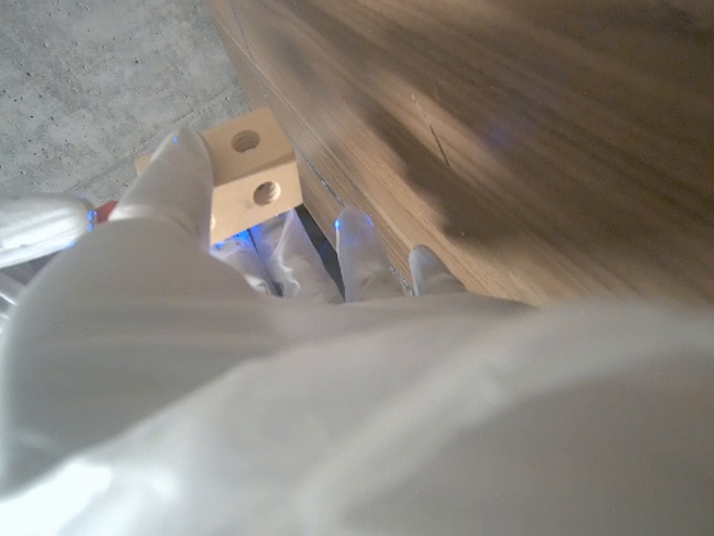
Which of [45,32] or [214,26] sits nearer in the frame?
[45,32]

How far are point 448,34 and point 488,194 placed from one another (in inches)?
2.49

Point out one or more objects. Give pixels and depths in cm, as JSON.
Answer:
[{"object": "wooden block", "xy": [247, 173], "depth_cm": 12.6}]

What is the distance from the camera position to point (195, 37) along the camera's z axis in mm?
587

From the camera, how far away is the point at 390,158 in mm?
232

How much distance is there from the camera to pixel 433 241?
242 millimetres

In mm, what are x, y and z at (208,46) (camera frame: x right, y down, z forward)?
(-285, -388, 610)

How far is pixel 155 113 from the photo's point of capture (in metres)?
0.624

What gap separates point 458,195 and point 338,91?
0.422 feet

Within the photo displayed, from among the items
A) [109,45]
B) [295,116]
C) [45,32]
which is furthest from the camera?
[109,45]

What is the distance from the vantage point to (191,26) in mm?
571

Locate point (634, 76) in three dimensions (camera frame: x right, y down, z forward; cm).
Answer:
(6.5, -4.2, 9.0)

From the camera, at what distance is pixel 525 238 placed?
15.6 centimetres

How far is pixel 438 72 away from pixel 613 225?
0.279 feet

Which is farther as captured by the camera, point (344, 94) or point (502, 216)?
point (344, 94)

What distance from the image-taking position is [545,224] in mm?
141

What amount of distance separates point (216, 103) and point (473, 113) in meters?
0.697

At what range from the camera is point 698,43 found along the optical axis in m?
0.078
